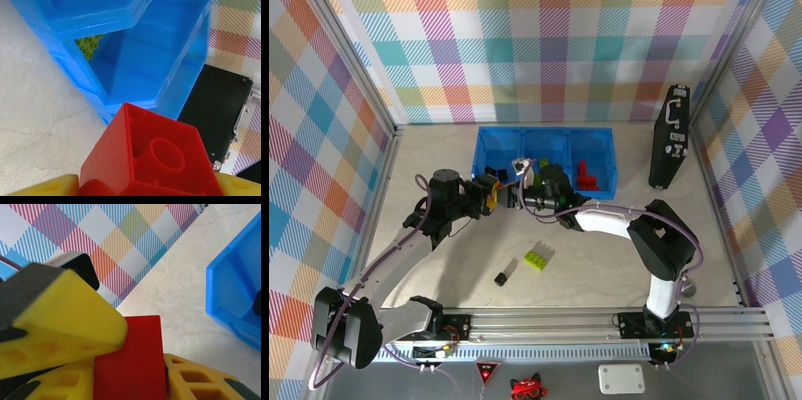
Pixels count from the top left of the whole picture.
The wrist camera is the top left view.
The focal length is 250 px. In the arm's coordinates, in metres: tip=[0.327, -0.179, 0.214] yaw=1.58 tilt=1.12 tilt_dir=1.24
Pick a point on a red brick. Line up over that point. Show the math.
Red brick: pixel (151, 184)
Going straight down, the gripper lands at: (95, 164)
Offset right in the picture ≈ -0.008 m, ignoring height (the point only appears right of the landing spot because of the viewpoint)
Offset up in the picture ≈ 0.022 m, ignoring height (the point only appears below the landing spot because of the viewpoint)
Picture right, in the arm's axes = (cos(yaw), sin(yaw)) = (cos(1.58), sin(1.58)) = (-0.009, 1.000)
Picture up, in the arm's axes = (-sin(yaw), cos(yaw)) = (-1.000, -0.009)
Move = offset right × picture right + offset up × picture up = -0.008 × (-0.009, 1.000) + 0.022 × (-1.000, -0.009) = (-0.022, -0.008) m
Target = tip + move = (0.327, -0.179) + (-0.022, -0.008) = (0.305, -0.187) m
Length of the move = √((-0.022)² + (-0.008)²) = 0.023 m
Lined up before the move (within 0.02 m)? 0.023 ≥ 0.02, so no
